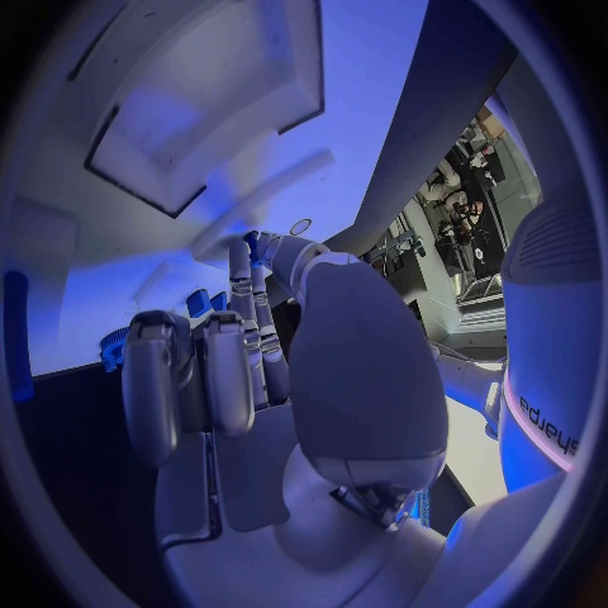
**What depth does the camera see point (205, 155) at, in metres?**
Somewhere near 0.043 metres.

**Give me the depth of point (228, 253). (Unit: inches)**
5.3 inches from the camera.

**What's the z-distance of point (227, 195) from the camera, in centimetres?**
Point (227, 195) sits about 8.4 centimetres away.

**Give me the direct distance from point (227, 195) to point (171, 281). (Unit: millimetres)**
81 millimetres or so.

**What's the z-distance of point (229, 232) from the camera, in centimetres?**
10.9 centimetres from the camera.

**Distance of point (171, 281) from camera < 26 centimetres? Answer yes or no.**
yes

